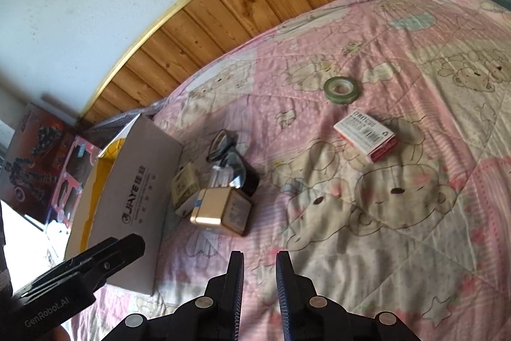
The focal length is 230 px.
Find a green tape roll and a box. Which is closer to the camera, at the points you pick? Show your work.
Green tape roll: at (342, 90), depth ~ 26.9 cm
Box: at (222, 209), depth ~ 24.1 cm
Compare the depths: 24.1 < 26.9
Closer to the camera: box
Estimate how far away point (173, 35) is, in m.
0.49
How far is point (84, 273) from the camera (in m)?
0.11
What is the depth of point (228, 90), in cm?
47.4
